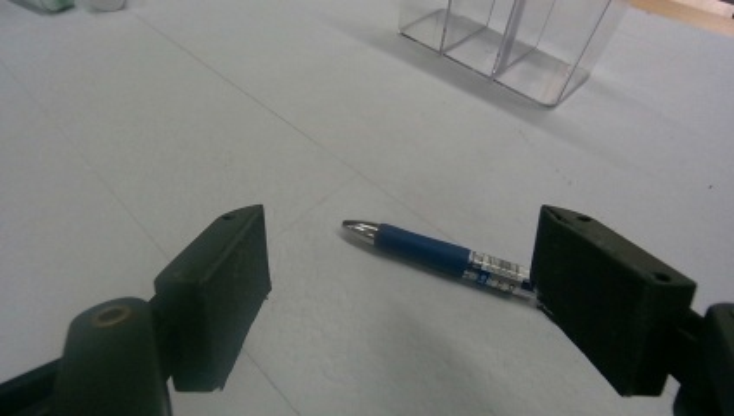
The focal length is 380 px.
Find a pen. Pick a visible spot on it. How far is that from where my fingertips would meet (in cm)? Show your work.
Where the fingertips would meet: pixel (396, 229), depth ≈ 11.2 cm
Pen: pixel (447, 257), depth ≈ 15.3 cm
Forward = object depth - fingertip depth = 15.3 - 11.2 = 4.1 cm
Right of the fingertips ≈ 2.4 cm
Down from the fingertips ≈ 1.4 cm
Distance = √(forward² + right² + down²) = √(4.1² + 2.4² + 1.4²) = 5.0 cm
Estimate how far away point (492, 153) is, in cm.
20.4
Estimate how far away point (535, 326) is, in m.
0.15
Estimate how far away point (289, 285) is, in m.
0.15
